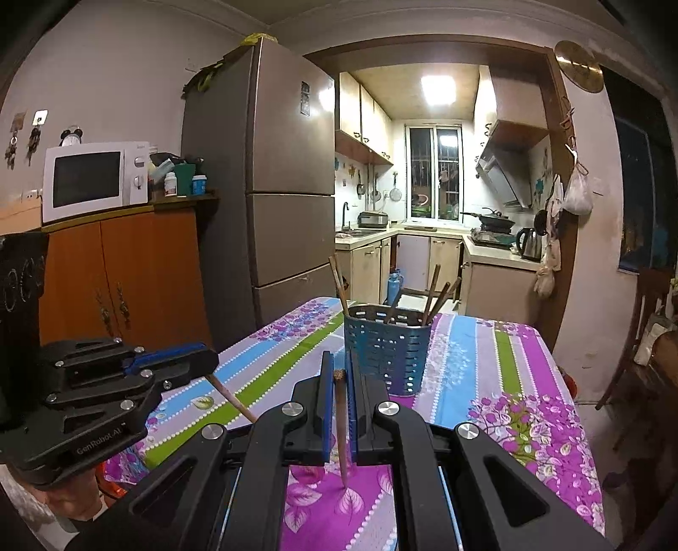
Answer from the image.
the surface at <177, 224> to the surface at <226, 154> straight line: 34.3 cm
the surface at <278, 169> to the surface at <147, 198> straight line: 52.7 cm
the surface at <502, 380> to the surface at <454, 207> straight line: 332.1 cm
farther from viewpoint the surface at <445, 105> vs the surface at <502, 380>: the surface at <445, 105>
